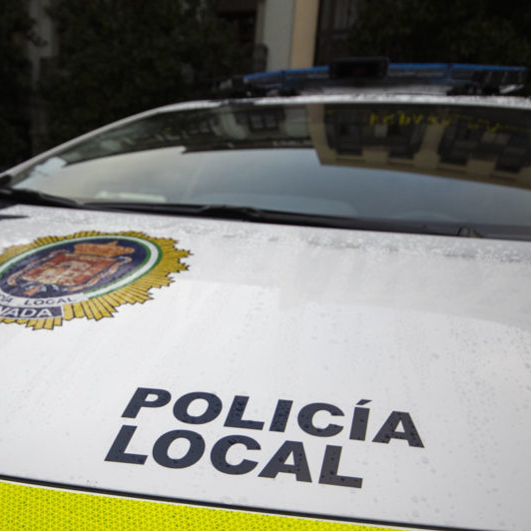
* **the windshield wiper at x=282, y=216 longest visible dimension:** 0.81 m
